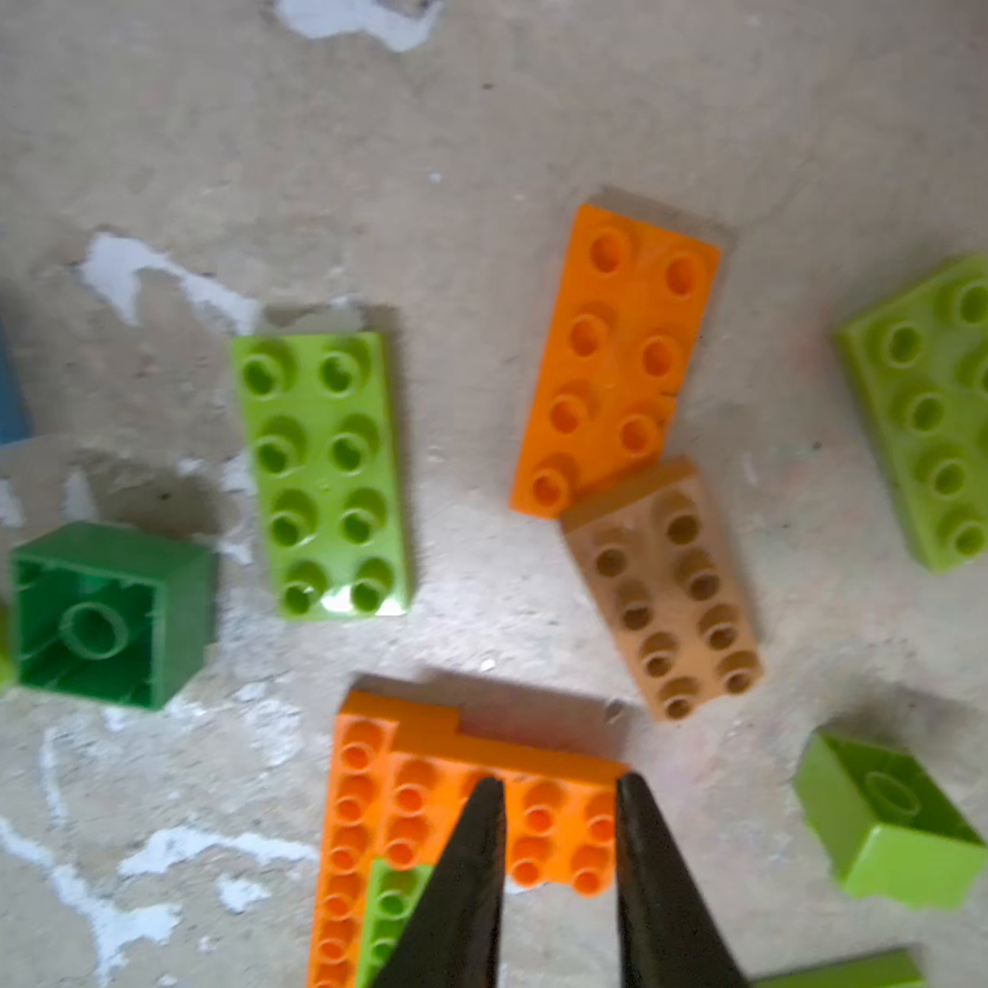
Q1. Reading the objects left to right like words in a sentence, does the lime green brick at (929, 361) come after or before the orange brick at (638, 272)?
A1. after

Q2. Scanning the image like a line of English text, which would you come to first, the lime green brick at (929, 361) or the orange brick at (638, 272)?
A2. the orange brick

